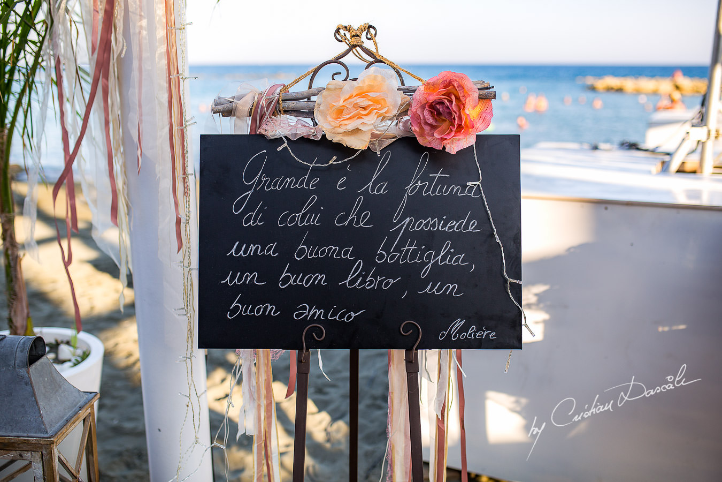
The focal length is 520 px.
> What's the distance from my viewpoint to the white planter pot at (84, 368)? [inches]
57.0 inches
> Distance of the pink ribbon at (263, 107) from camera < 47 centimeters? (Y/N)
N
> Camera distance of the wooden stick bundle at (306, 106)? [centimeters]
92.0 centimeters
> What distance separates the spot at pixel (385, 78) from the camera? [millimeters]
862 millimeters
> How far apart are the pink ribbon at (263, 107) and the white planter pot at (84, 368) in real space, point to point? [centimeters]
98.6 centimeters
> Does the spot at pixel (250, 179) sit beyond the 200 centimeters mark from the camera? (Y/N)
N
